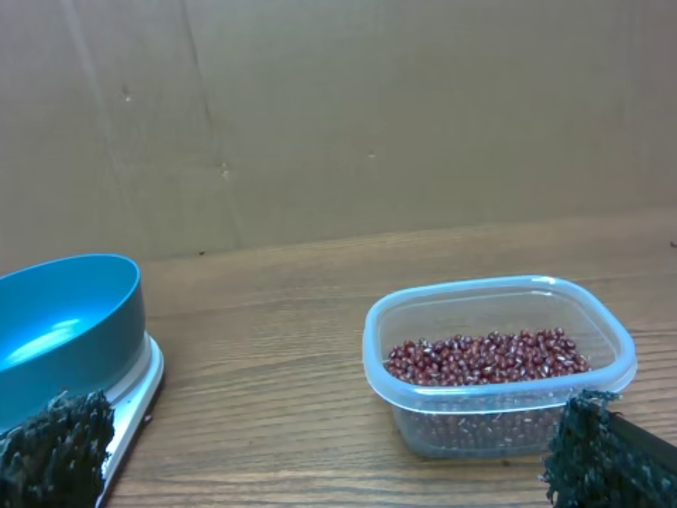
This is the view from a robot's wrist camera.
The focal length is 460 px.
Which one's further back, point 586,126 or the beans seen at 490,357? point 586,126
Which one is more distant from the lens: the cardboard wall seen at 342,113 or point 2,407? the cardboard wall seen at 342,113
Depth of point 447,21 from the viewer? around 51.3 cm
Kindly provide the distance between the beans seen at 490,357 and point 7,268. around 70.5 cm
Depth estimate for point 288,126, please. around 57.2 cm
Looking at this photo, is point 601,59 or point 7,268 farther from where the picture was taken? point 7,268
